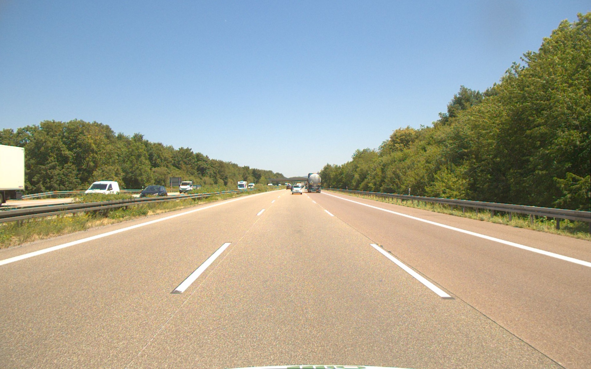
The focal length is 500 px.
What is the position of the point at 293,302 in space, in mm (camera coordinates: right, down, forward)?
(-89, 1500, 6480)

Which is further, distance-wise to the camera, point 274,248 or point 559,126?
point 559,126

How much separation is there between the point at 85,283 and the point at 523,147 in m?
30.4

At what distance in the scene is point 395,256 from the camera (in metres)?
10.6

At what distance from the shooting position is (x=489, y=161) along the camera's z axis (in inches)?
1205

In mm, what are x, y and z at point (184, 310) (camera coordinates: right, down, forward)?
(-1398, 1478, 5977)

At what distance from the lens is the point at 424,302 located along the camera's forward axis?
21.4 ft

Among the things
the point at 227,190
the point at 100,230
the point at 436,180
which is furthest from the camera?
the point at 227,190

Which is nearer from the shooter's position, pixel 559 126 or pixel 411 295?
pixel 411 295

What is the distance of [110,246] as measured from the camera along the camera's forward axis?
1208cm

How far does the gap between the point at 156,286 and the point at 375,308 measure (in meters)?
3.25

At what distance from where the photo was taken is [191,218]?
21.9 metres

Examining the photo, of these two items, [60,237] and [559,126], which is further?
[559,126]

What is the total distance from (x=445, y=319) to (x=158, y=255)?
6.59 meters

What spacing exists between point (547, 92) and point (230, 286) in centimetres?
3018

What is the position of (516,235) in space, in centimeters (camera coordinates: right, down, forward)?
(670, 160, 1544)

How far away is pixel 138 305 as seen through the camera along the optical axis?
6.22 meters

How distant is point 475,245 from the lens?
501 inches

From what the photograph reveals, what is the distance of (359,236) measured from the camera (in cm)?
1487

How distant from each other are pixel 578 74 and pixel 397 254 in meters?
23.9

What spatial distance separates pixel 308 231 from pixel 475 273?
26.8 feet

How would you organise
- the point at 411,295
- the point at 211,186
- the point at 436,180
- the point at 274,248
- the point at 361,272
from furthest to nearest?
the point at 211,186 > the point at 436,180 > the point at 274,248 > the point at 361,272 > the point at 411,295

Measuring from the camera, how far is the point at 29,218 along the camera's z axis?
49.0 feet
